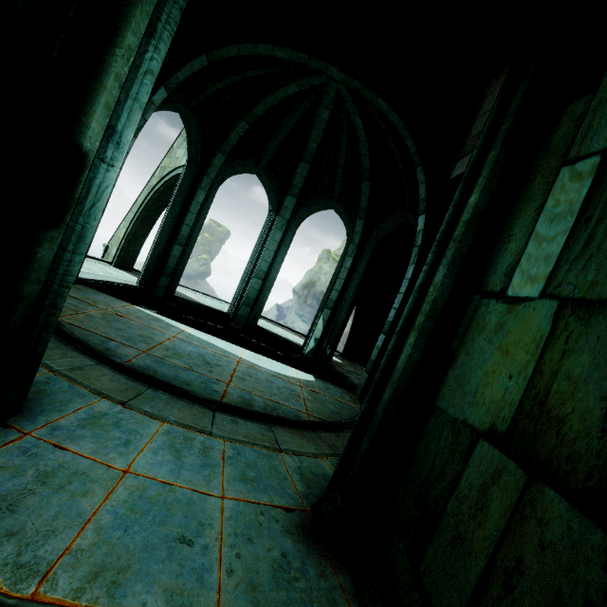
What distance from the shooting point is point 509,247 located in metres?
2.60

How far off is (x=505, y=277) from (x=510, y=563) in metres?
1.91

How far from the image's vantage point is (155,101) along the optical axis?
7.54 meters

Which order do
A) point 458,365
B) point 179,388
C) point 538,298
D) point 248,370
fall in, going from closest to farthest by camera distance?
point 538,298
point 458,365
point 179,388
point 248,370

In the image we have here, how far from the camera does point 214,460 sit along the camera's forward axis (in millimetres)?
3277

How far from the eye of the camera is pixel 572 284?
6.30 ft

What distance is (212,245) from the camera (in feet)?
261

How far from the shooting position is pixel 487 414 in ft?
6.97

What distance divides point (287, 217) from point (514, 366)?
10800 millimetres

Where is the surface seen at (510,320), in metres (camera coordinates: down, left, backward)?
(0.12, -1.55, -2.27)

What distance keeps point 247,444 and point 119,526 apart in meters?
1.80

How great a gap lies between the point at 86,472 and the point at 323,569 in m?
2.10

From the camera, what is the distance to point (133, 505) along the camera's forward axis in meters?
2.36

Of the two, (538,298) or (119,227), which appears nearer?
(538,298)

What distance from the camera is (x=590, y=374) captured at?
5.30 ft

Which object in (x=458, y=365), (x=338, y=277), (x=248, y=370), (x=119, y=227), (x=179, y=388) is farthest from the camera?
(x=119, y=227)

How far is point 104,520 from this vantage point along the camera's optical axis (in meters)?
2.15

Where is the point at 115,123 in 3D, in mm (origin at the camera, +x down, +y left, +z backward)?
(-1600, 1676, -2701)

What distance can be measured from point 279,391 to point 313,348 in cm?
498

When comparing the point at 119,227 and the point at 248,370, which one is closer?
the point at 248,370

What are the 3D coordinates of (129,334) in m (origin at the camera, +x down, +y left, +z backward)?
(0.61, 3.45, -6.02)

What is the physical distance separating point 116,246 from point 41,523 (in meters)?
13.1

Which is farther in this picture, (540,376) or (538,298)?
(538,298)
